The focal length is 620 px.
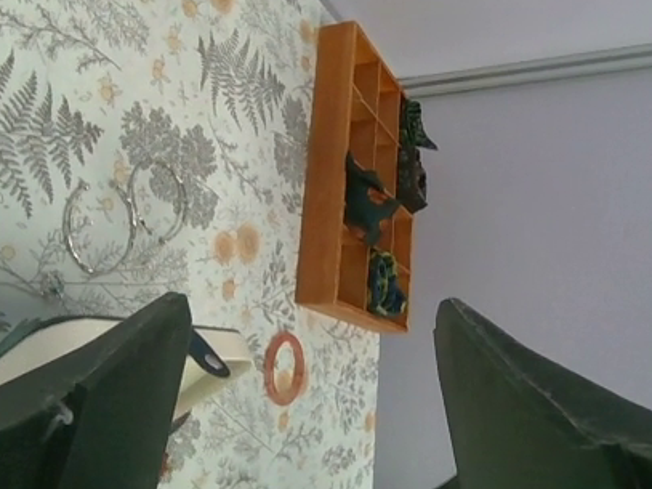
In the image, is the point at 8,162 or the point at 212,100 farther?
the point at 212,100

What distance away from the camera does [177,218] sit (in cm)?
51.0

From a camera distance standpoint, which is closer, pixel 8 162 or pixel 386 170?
pixel 8 162

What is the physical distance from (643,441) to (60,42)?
425 millimetres

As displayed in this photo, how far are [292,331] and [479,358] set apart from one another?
0.58 meters

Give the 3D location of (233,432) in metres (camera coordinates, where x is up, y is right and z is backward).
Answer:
(-0.172, -0.085, -0.573)

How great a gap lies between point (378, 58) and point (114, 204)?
48.3 centimetres

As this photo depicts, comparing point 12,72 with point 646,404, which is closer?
point 12,72

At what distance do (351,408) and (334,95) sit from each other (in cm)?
40.4

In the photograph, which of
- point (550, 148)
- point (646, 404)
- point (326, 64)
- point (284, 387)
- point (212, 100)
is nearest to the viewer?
point (212, 100)

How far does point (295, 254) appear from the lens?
696mm

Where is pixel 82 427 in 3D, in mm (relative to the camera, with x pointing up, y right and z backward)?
(-25, -34, -86)

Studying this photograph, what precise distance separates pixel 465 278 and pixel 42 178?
0.69m

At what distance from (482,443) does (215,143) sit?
0.48m

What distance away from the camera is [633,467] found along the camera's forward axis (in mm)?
58

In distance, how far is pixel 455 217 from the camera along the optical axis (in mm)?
977

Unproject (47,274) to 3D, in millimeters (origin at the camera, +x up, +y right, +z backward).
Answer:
(-19, -177, -391)

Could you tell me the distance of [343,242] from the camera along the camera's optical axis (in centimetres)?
74.6

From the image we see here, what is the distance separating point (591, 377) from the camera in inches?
33.67

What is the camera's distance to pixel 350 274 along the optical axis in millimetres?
758

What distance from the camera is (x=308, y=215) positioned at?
70.7cm

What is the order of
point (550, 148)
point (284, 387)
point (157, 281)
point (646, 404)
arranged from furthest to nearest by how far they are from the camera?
point (550, 148)
point (646, 404)
point (284, 387)
point (157, 281)

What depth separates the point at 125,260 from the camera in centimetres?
45.4
